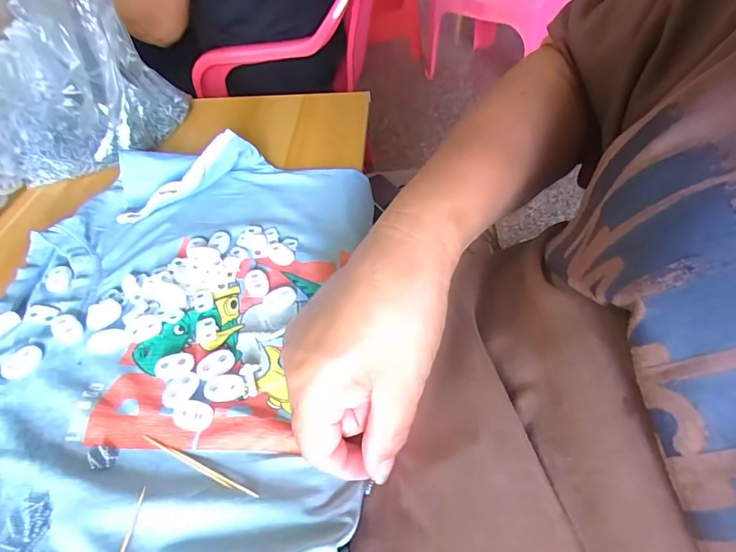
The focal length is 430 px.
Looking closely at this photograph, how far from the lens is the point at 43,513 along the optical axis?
21.1cm

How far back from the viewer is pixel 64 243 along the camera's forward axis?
0.34 m

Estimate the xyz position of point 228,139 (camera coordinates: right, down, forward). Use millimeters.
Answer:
(-116, -114, 361)

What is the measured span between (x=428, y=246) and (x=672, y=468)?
113 mm

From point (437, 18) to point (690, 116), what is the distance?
153.8cm

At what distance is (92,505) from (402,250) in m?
0.19

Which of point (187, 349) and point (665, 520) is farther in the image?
point (187, 349)

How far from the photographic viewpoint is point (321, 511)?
20.5cm

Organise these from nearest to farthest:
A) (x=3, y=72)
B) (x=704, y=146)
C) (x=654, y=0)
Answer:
(x=704, y=146)
(x=654, y=0)
(x=3, y=72)

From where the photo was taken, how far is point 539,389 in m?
0.17

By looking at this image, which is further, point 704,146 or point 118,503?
point 118,503

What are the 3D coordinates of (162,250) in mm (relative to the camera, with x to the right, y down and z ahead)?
(-156, -19, 328)

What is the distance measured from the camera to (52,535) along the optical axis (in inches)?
8.13

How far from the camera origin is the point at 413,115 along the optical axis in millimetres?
1512

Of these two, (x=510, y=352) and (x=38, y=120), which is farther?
(x=38, y=120)

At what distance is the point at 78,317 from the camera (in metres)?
0.29

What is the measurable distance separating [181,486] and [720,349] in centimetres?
22.9

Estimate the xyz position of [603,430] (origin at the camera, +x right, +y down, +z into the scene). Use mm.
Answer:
(79, 52, 145)

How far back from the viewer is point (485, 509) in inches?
6.38

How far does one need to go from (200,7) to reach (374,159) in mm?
721

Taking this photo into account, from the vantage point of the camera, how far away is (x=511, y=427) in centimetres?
16.8

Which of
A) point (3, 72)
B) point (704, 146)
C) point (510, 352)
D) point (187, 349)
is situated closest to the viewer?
point (704, 146)

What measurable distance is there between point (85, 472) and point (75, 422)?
3.4 centimetres
